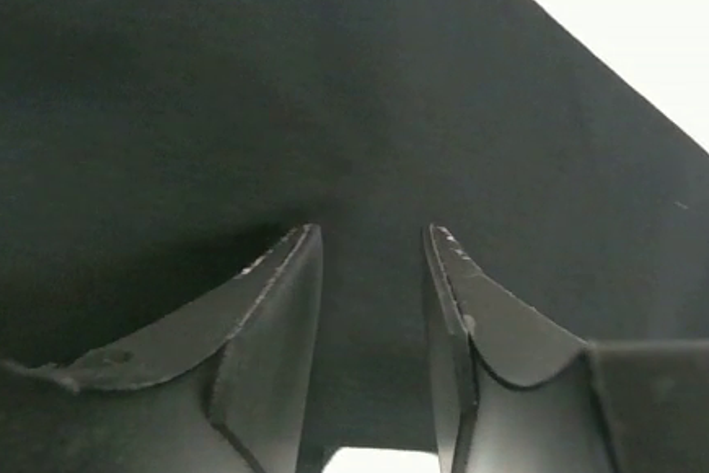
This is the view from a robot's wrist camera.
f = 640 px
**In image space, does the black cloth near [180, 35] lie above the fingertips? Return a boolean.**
True.

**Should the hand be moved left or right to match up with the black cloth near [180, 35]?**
From what I can see, left.

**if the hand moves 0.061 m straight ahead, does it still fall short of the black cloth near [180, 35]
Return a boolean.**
False

